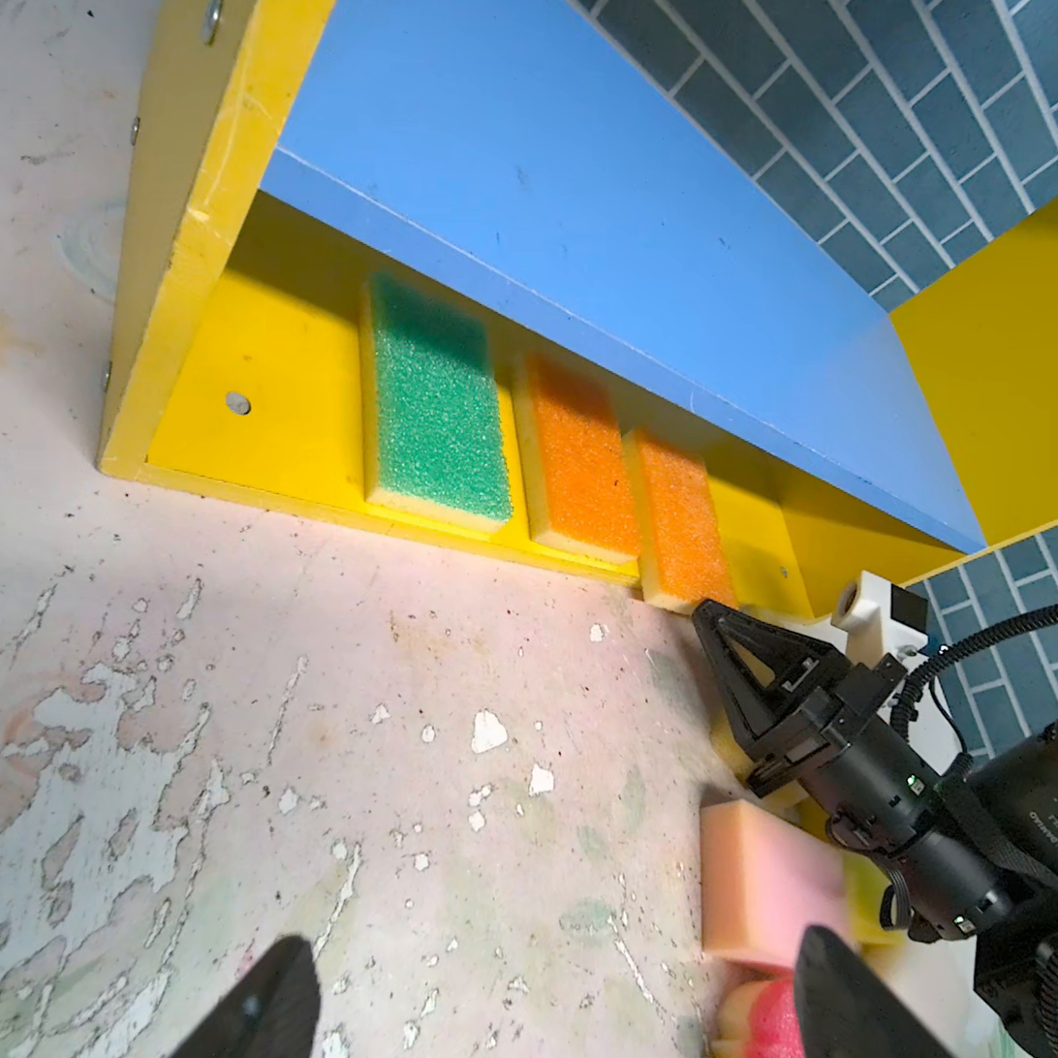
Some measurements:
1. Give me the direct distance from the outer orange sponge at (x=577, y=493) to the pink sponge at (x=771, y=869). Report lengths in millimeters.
218
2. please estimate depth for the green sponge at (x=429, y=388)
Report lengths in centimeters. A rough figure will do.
31
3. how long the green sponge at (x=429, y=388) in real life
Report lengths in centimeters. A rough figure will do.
11
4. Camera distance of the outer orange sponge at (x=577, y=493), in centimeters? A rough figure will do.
36
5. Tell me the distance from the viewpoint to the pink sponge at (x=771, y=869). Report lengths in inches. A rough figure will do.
14
